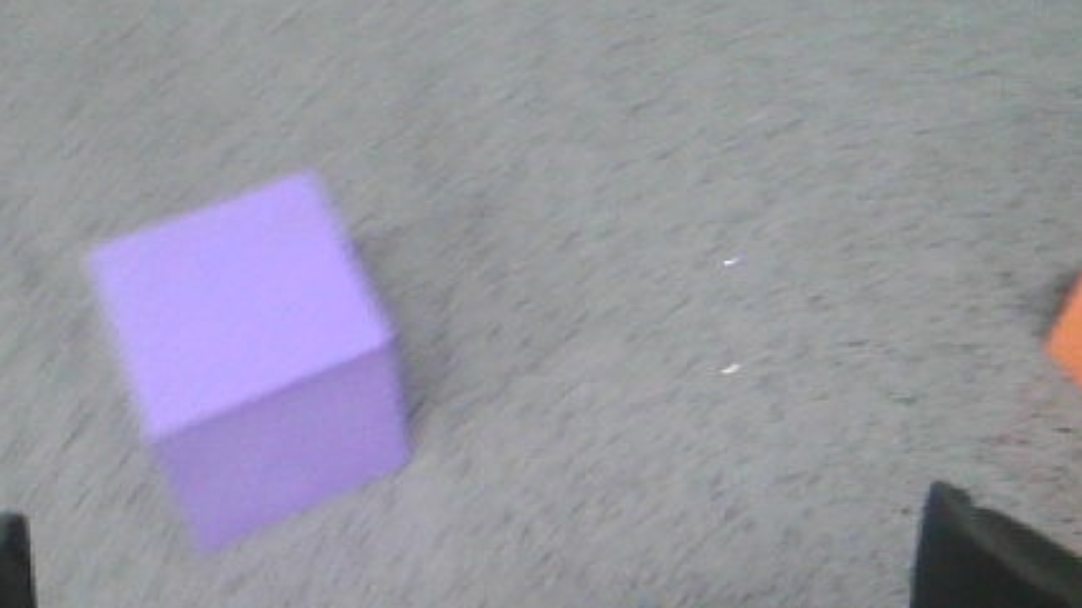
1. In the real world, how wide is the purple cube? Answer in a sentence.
It's about 6.2 centimetres across.
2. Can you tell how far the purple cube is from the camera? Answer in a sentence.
The depth is 30.8 centimetres.
